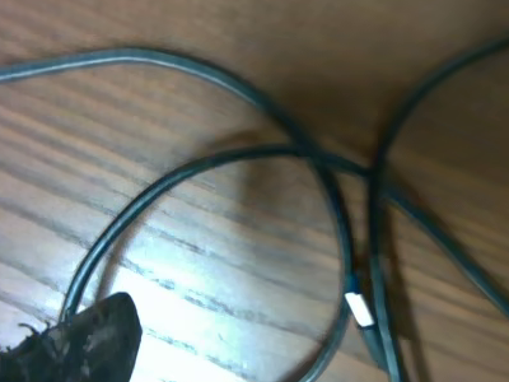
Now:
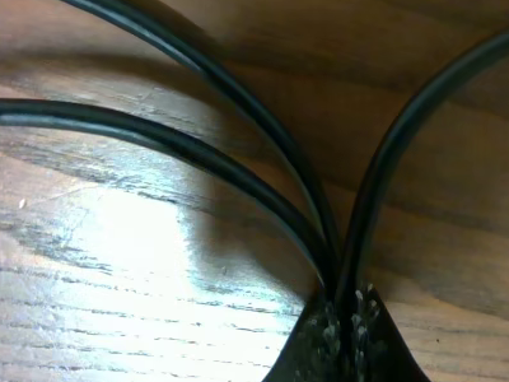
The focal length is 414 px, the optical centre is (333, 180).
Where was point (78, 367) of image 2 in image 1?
out of view
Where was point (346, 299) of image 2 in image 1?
moved
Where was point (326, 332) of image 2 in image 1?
on the gripper
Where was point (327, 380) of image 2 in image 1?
on the gripper
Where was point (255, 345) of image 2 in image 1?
out of view
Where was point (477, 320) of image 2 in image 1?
out of view
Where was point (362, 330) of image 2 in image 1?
on the gripper
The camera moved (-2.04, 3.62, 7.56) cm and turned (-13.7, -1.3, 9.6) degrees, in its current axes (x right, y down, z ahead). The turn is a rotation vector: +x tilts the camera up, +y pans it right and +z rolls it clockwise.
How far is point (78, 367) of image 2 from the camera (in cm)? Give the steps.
Match in image 1: out of view, so can't triangulate
Depth by eye ≈ 9.7 cm
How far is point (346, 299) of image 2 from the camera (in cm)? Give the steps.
Match in image 1: it moved, so can't triangulate
Depth by eye ≈ 8.8 cm
